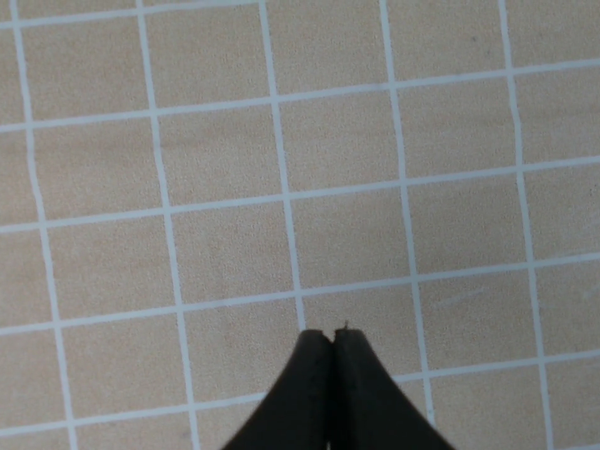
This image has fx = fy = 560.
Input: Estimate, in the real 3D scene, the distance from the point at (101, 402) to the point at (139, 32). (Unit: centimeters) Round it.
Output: 15
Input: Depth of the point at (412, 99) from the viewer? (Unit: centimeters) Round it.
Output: 23
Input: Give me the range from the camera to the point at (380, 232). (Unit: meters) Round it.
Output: 0.23
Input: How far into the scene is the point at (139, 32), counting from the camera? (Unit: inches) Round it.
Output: 9
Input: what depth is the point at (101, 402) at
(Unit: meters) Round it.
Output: 0.22
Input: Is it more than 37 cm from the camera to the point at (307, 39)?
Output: no
